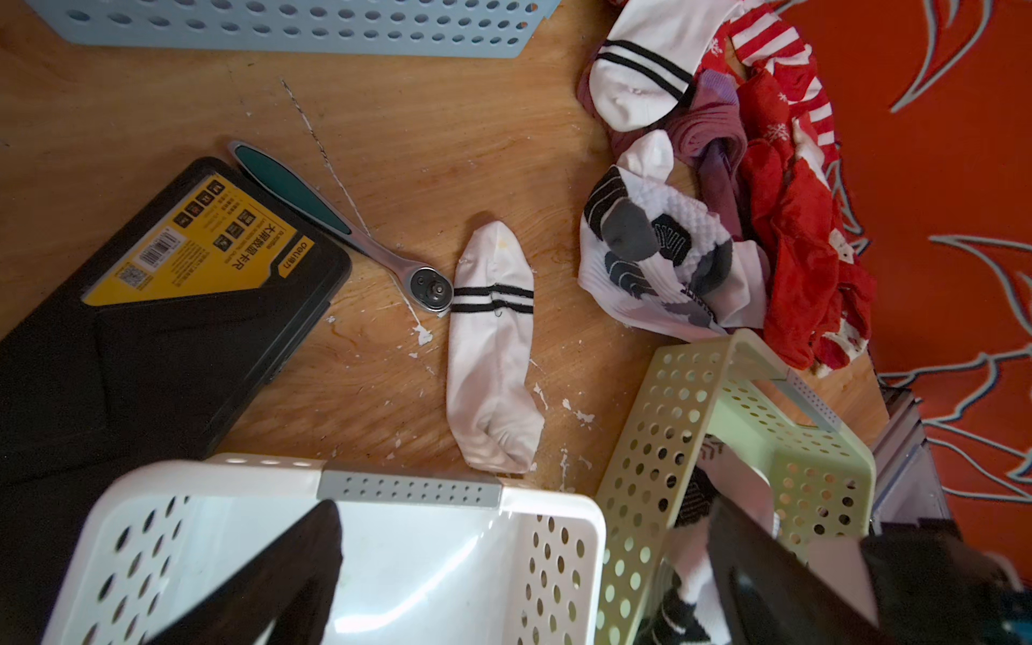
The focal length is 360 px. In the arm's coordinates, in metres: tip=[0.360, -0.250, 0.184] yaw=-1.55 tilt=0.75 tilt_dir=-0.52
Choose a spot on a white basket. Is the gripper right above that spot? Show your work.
White basket: at (474, 558)
Spot straight below the gripper: (418, 430)
Offset right in the picture ~ 0.040 m
Offset up in the picture ~ -0.081 m
Picture right, in the arm's axes = (cos(yaw), sin(yaw)) = (cos(-1.55), sin(-1.55)) = (0.021, -1.000)
Picture up, in the arm's axes = (-sin(yaw), cos(yaw)) = (1.000, 0.021)
Move = offset right * picture right + offset up * picture up = 0.040 * (0.021, -1.000) + (-0.081) * (1.000, 0.021) = (-0.080, -0.042) m
Goal = tip + move = (0.360, -0.250) + (-0.080, -0.042) = (0.280, -0.292) m
Length of the move = sqrt((-0.080)**2 + (-0.042)**2) = 0.090 m
Lined up (within 0.02 m)? 0.090 >= 0.02, so no
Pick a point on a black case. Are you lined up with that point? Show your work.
Black case: at (130, 384)
Spot straight below the gripper: (418, 430)
Offset right in the picture ~ -0.134 m
Offset up in the picture ~ 0.032 m
Picture right, in the arm's axes = (cos(yaw), sin(yaw)) = (cos(-1.55), sin(-1.55)) = (0.021, -1.000)
Picture up, in the arm's axes = (-sin(yaw), cos(yaw)) = (1.000, 0.021)
Move = offset right * picture right + offset up * picture up = -0.134 * (0.021, -1.000) + 0.032 * (1.000, 0.021) = (0.029, 0.135) m
Goal = tip + move = (0.360, -0.250) + (0.029, 0.135) = (0.389, -0.115) m
Length of the move = sqrt(0.029**2 + 0.135**2) = 0.138 m
Lined up (within 0.02 m)? 0.138 >= 0.02, so no
